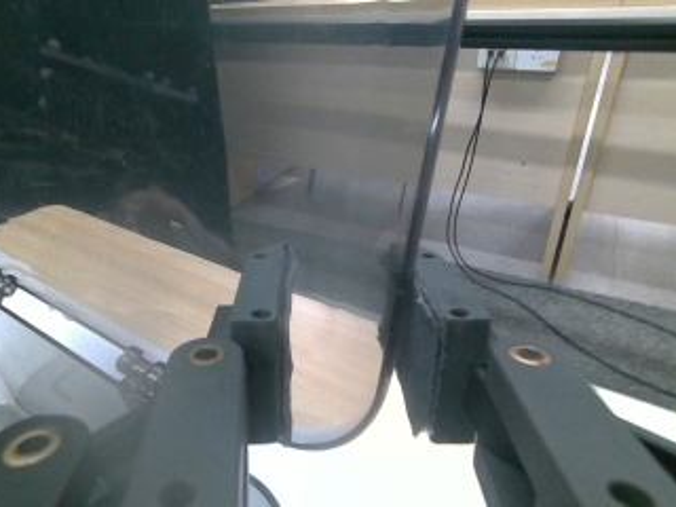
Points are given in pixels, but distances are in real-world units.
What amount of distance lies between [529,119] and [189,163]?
45.93 inches

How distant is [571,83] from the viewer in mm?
1066

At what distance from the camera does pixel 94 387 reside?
13.9 cm

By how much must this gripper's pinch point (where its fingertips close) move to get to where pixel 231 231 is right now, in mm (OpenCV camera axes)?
(-29, -12, 11)

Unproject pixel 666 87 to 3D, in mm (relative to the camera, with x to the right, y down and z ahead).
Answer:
(677, -344, 1006)

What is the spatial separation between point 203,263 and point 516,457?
0.102 meters

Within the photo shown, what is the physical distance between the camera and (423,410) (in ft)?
0.266

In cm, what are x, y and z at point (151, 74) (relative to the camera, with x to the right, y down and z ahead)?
(-5.6, -5.3, 13.2)

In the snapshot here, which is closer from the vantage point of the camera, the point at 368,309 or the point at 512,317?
the point at 368,309

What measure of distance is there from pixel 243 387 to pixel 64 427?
23 millimetres

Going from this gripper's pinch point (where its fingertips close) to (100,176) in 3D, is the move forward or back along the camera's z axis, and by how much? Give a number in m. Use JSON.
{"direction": "forward", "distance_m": 0.053}

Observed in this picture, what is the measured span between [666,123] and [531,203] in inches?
12.89

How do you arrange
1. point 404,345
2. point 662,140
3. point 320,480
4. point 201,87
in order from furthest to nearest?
1. point 662,140
2. point 320,480
3. point 201,87
4. point 404,345

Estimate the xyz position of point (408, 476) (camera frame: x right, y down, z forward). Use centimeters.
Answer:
(3.1, 9.9, 20.6)

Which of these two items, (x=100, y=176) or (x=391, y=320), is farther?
(x=100, y=176)

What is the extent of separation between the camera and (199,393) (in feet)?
0.192

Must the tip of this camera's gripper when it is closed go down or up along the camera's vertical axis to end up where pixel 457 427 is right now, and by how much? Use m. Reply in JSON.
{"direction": "down", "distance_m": 0.023}

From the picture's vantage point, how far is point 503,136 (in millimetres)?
1190

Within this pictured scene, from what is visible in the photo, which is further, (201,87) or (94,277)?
(94,277)

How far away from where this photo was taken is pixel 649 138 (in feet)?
3.502

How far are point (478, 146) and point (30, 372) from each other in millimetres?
1205

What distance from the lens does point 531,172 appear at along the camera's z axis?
3.976ft

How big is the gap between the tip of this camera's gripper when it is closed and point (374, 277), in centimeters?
2.2

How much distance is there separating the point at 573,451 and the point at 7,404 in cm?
28.8

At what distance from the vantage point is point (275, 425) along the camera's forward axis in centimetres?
7.6

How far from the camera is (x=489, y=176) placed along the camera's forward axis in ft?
4.148

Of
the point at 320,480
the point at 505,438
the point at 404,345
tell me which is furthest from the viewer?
the point at 320,480
